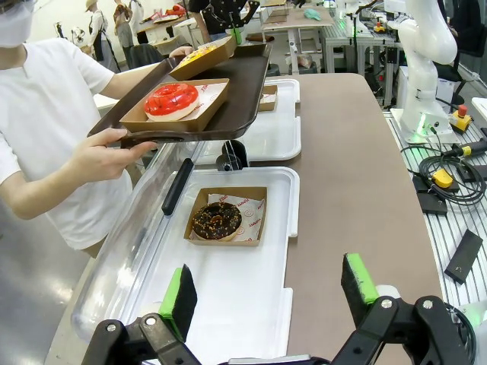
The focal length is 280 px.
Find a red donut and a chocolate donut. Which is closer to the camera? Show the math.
Red donut: at (175, 100), depth ≈ 41.1 cm
Chocolate donut: at (217, 222), depth ≈ 50.6 cm
Depths: 41.1 < 50.6
Answer: red donut
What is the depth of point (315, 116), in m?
0.76
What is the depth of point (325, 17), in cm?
213.3
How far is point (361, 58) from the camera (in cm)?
218.7
